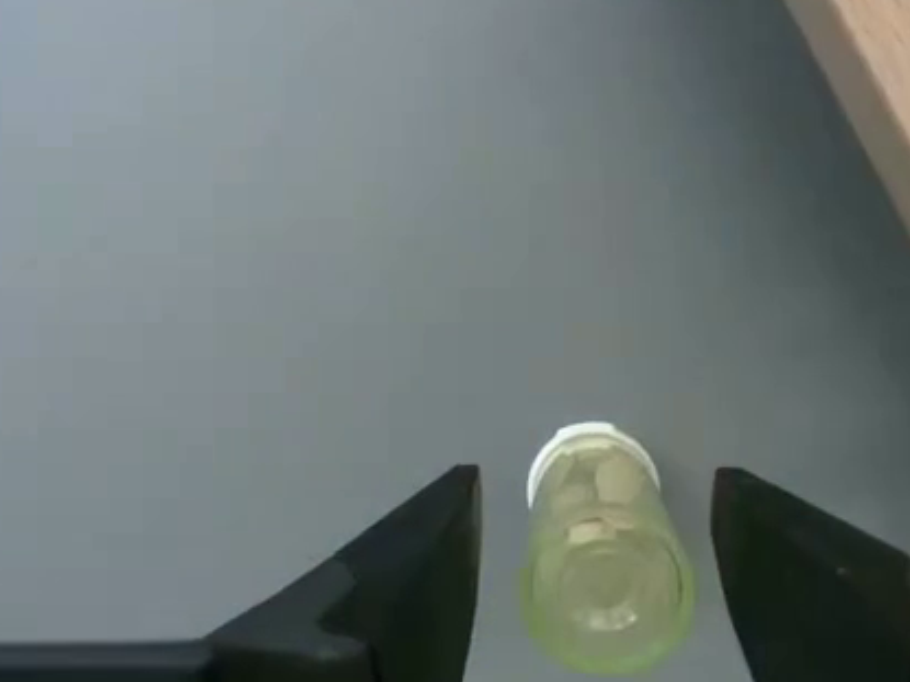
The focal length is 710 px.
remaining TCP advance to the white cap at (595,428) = 3.0 centimeters
